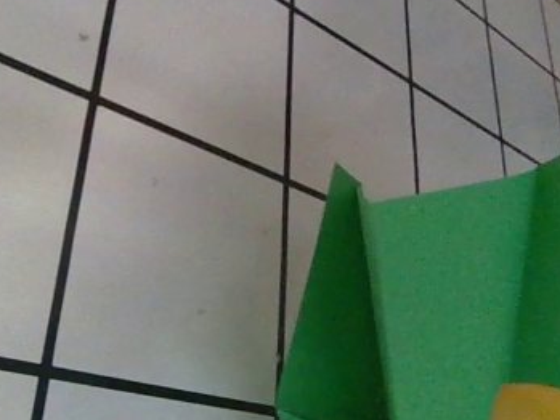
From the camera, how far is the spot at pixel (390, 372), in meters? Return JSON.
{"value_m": 0.191}
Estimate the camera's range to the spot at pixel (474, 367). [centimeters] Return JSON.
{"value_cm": 21.0}
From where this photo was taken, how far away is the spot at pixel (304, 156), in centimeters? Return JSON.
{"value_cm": 30.6}
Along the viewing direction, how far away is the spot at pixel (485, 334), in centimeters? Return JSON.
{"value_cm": 21.3}
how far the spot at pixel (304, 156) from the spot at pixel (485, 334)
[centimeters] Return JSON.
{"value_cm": 12.5}
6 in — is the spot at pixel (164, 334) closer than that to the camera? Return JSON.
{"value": false}
